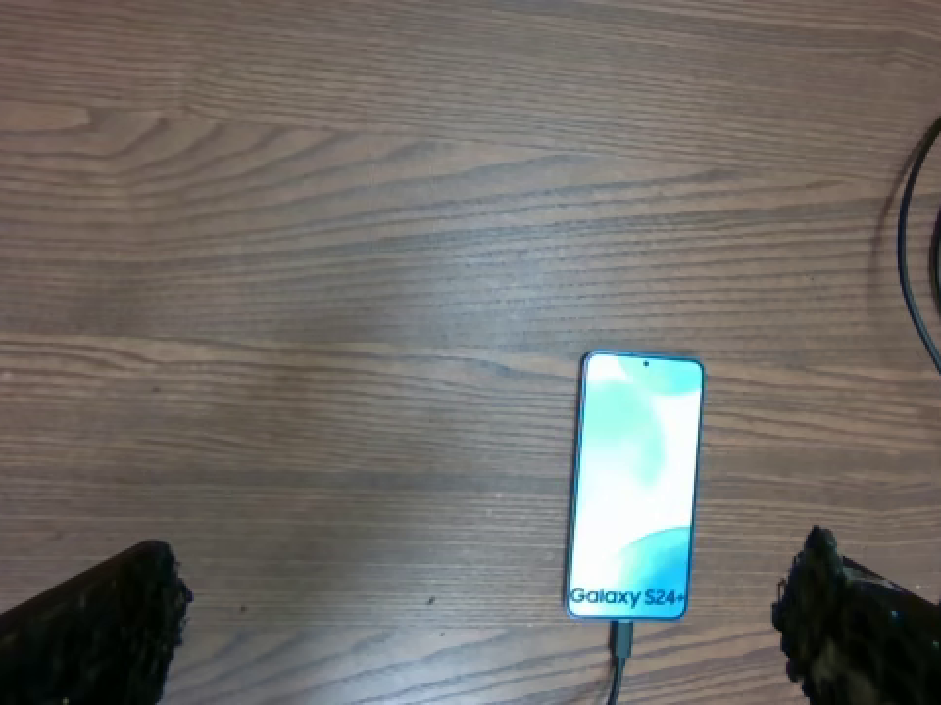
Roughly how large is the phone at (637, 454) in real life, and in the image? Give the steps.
Physical size ≈ 15.6 cm
Endpoints: (626, 617), (644, 355)
Size in pixels = sqrt((644 - 626)^2 + (617 - 355)^2) = 263 px
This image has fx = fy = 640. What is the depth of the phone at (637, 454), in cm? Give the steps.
Distance = focal length * physical size / size in pixels = 640 * 15.6 / 263 = 38.0 cm
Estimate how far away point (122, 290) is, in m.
0.34
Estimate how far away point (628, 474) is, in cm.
37.7
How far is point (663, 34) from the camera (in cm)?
38.9
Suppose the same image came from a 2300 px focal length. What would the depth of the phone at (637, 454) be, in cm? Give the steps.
Distance = focal length * physical size / size in pixels = 2300 * 15.6 / 263 = 136.4 cm
